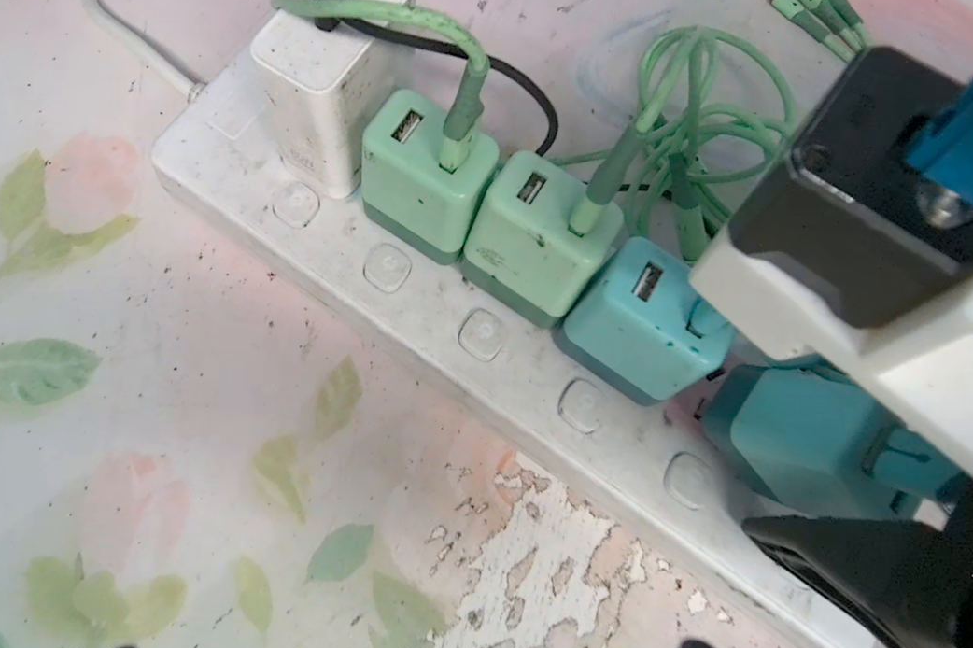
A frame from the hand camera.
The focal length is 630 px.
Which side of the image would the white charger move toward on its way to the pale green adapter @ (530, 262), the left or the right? right
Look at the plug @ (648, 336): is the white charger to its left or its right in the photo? left
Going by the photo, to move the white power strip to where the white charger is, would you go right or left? left
